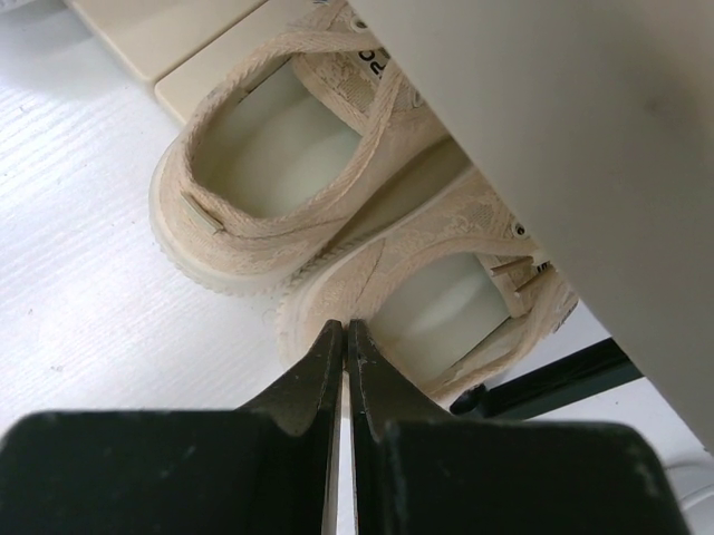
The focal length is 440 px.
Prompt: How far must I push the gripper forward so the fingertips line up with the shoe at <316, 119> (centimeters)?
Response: 9.2 centimetres

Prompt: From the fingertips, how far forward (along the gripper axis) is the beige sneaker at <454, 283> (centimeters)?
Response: 4.1 centimetres

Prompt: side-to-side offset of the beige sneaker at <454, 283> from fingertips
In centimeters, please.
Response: 4.7 centimetres to the right

